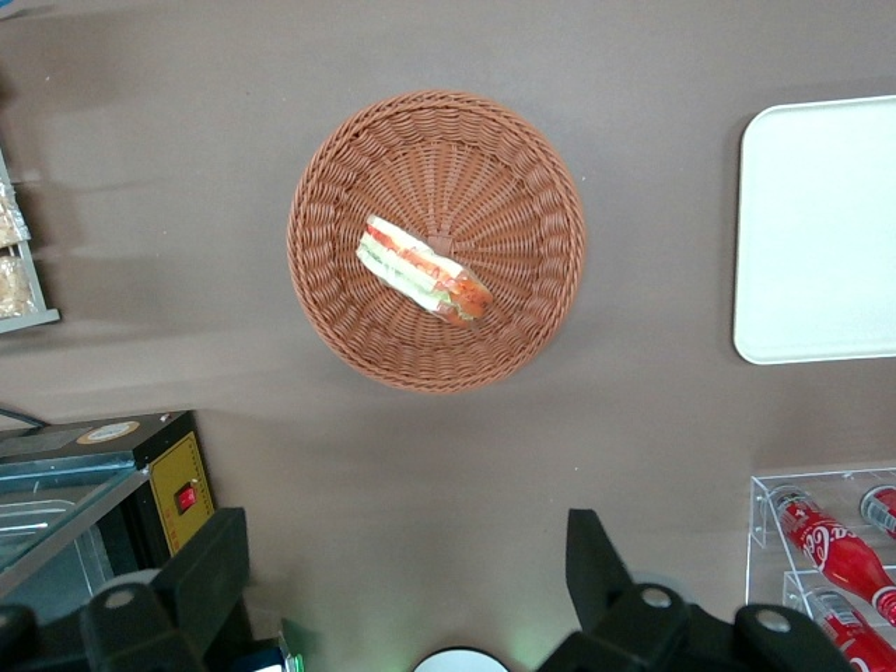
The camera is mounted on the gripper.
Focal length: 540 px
Input: Please report the distance between the lens and the tray at <826, 237>.
Options: 319.7cm | 56.1cm | 100.3cm | 179.0cm
Output: 56.1cm
Input: Range to the sandwich at <420, 269>?
Options: 48.2cm | 29.8cm | 78.2cm | 18.3cm
Output: 48.2cm
Input: Tell me the width of the basket at <350, 322> in the real world.
Options: 29.0cm | 119.1cm | 58.8cm | 14.3cm
Output: 29.0cm
Input: Does the sandwich at <420, 269> measure wider than 2cm across?
Options: No | Yes
Output: Yes
